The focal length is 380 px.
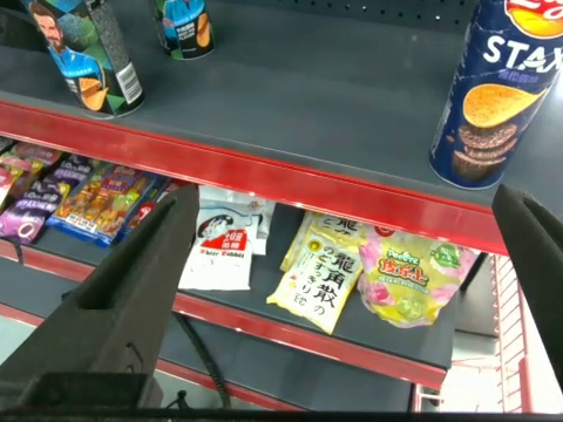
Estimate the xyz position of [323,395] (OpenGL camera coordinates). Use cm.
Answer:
(10.8, -47.6, -98.7)

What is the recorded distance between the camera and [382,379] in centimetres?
98.8

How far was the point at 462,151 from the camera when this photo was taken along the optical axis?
0.293m

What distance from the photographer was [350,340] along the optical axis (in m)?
0.670

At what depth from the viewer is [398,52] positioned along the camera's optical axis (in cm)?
47.2

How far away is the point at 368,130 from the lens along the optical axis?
1.233 feet

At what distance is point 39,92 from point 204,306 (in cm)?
44.8

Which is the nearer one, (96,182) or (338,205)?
(338,205)

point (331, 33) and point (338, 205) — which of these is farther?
point (331, 33)

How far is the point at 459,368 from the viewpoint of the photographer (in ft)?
3.586

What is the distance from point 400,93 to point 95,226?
0.677m

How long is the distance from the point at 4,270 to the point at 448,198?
1.330m

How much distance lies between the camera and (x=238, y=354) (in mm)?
1069

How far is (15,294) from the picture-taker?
1172 millimetres

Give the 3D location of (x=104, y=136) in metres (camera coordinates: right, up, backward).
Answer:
(-0.180, 0.077, -0.413)

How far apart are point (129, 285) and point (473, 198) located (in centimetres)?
29.8

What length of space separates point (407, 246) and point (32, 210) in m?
0.809

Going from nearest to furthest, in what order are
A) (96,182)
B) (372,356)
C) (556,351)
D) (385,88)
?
1. (556,351)
2. (385,88)
3. (372,356)
4. (96,182)

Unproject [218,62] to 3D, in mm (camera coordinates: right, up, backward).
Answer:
(-75, 180, -476)

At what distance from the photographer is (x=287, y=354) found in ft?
3.444

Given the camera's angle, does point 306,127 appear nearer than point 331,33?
Yes

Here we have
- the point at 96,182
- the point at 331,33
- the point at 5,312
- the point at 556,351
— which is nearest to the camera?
the point at 556,351

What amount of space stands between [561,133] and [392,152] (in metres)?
0.171
